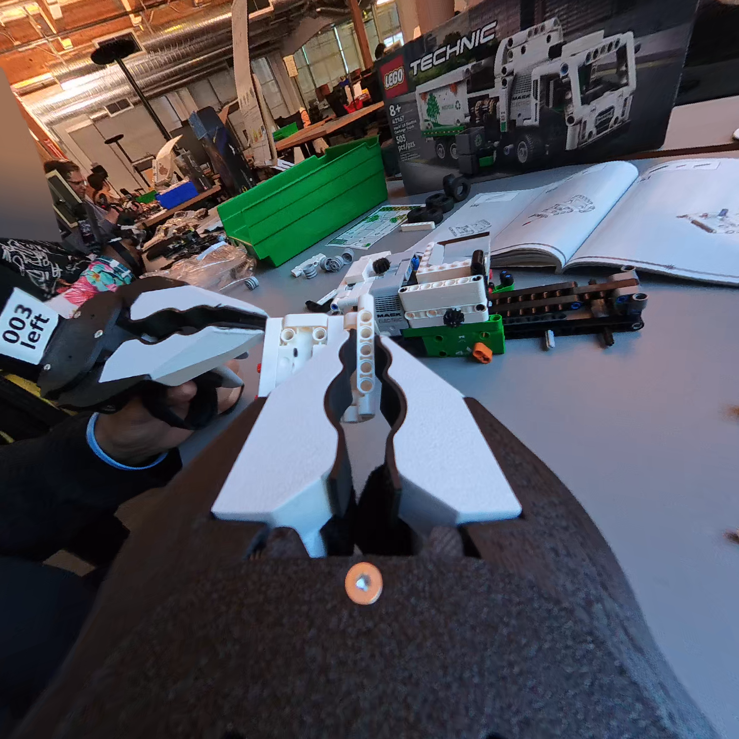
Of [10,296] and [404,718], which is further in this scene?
[10,296]

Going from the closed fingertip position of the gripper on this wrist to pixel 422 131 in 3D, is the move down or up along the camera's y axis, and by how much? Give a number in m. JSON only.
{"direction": "up", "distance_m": 0.358}

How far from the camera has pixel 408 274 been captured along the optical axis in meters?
0.233

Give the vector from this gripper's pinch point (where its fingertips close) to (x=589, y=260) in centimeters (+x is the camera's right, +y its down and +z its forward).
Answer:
(17.5, -7.1, 9.2)

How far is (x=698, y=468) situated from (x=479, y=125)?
498 millimetres

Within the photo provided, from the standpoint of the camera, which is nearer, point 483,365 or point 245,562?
point 245,562

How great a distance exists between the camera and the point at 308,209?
0.528 m

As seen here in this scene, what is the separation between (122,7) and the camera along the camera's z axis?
15.683 ft

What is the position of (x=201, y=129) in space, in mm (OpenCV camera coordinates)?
(-666, -953, 1233)

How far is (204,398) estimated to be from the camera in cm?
21.4

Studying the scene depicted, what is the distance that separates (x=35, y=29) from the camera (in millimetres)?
4155

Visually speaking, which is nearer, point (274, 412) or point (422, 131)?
point (274, 412)

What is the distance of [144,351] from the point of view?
171 mm

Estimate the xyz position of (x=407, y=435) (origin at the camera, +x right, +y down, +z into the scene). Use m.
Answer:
(0.010, 0.018, 0.082)

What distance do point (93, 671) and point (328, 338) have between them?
126mm

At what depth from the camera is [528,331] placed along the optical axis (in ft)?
0.730

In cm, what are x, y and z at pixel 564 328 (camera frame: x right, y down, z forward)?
(13.4, -2.8, 21.3)

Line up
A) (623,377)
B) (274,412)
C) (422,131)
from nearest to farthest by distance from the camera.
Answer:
(274,412)
(623,377)
(422,131)

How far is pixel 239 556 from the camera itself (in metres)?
0.057

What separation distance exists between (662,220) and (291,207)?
472mm

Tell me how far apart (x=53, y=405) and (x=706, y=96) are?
1920mm

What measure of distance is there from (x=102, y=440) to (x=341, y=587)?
28.4 cm

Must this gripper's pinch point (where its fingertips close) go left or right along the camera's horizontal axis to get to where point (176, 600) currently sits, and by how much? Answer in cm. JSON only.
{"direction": "left", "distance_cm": 2.9}

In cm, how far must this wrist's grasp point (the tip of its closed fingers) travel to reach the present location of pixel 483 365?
11.1

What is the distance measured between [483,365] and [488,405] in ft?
0.119

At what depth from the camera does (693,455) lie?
142 millimetres

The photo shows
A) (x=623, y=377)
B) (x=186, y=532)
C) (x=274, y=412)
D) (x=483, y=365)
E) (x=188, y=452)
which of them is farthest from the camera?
(x=188, y=452)
